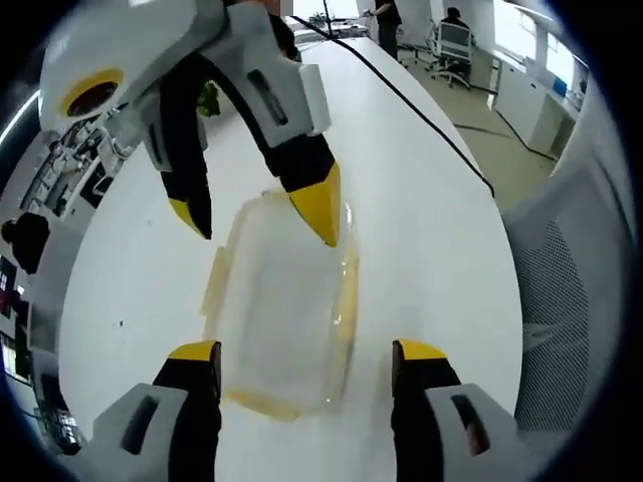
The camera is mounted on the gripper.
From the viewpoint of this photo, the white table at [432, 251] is 20.9 cm away.
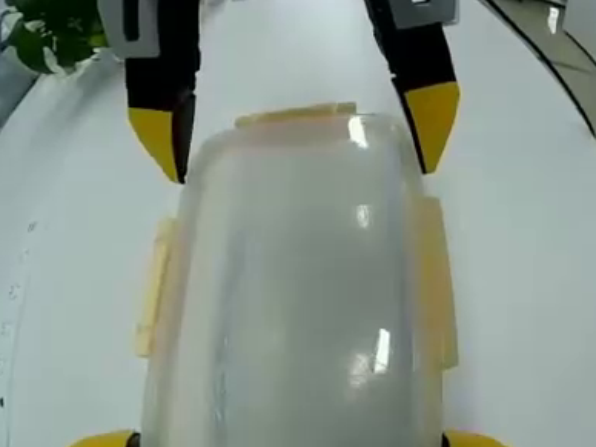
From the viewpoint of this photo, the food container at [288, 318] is 13.2 cm away.
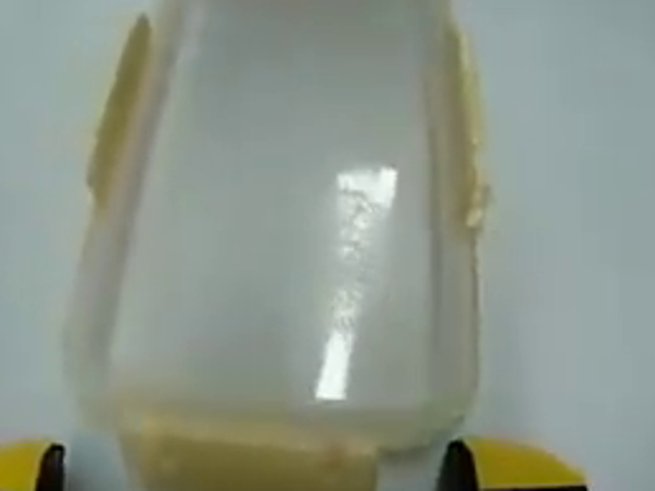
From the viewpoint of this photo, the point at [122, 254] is 15.2 cm away.
